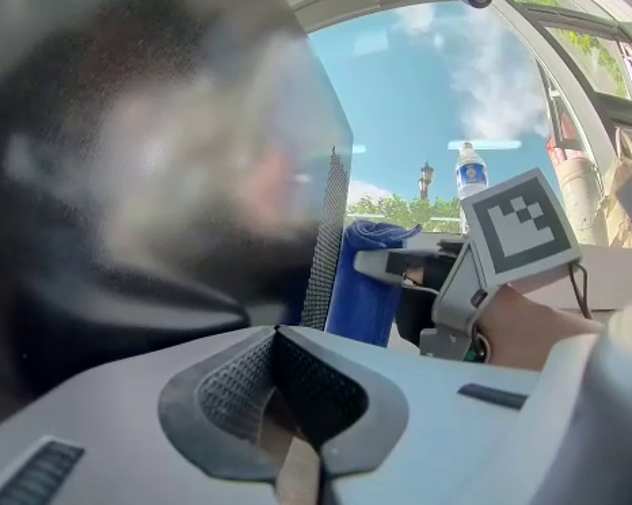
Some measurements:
### Give the depth of the surface at (369, 254) relative to the camera.
A) 74 millimeters
B) 213 millimeters
C) 362 millimeters
D) 126 millimeters
B)

### Which of the surface at (423, 262) and the surface at (369, 247) is at the greater distance from the camera?
A) the surface at (423, 262)
B) the surface at (369, 247)
B)

### Guess how far the surface at (408, 63) is from the lens.
A) 543 millimeters
B) 988 millimeters
B)

### Between the surface at (358, 46) and the surface at (372, 264), what's closest to the camera?
A) the surface at (358, 46)
B) the surface at (372, 264)
B)

